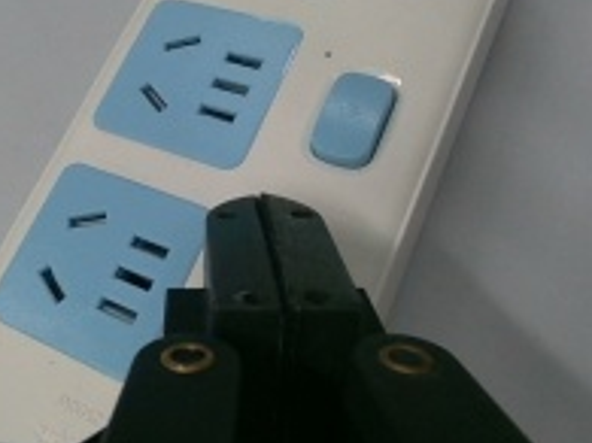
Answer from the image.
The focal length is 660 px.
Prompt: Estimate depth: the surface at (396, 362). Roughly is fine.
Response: 7 cm

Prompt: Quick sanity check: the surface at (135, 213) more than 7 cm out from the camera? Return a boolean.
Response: true

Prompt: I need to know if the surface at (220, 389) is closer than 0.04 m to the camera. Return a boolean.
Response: false

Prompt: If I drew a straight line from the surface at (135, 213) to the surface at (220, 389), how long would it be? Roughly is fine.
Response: 6 cm

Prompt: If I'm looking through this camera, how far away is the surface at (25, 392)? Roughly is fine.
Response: 11 cm

